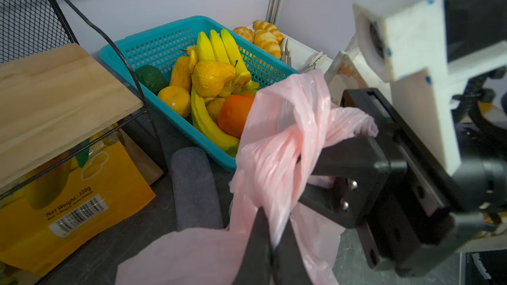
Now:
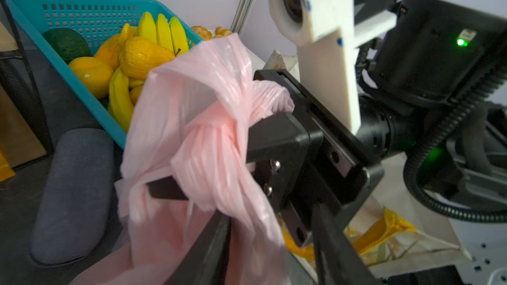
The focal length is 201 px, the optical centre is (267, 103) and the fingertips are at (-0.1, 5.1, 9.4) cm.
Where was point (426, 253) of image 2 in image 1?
out of view
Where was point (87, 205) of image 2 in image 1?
[207, 210]
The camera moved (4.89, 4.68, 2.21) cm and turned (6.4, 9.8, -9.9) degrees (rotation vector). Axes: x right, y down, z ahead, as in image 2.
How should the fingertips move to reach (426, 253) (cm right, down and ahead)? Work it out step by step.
Match in image 1: out of view, so can't triangulate
Depth by eye ≈ 22.8 cm
Right of the camera ≈ 18.1 cm
Down from the camera ≈ 16.0 cm
From the fingertips = (right, down, depth) - fingertips = (18.1, 16.0, 22.8) - (-0.1, 5.1, 9.4) = (18.2, 10.9, 13.4) cm
If I closed now, would that point be between the fingertips? no
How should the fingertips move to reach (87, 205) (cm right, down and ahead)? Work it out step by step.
Match in image 1: (207, 210)
Lens distortion: small
Corrected for the turn = (207, 210) rotated by (-6.4, -9.8, 9.9) degrees = (138, 234)
Disparity in x = 138 - 87 = 51 px
Pixels from centre = 138 - 267 = -129 px
Depth = (focal length * move right - pixels from centre * move ahead) / disparity = (201 * 4.89 - (-129) * 2.21) / 51 = (982.89 - (-285.09)) / 51 = 1267.98 / 51 = 24.9 cm
Right of the camera ≈ -22.3 cm
Down from the camera ≈ 11.9 cm
From the fingertips = (right, down, depth) - fingertips = (-22.3, 11.9, 24.9) - (-0.1, 5.1, 9.4) = (-22.2, 6.8, 15.5) cm
If I closed now, would that point be between the fingertips? no
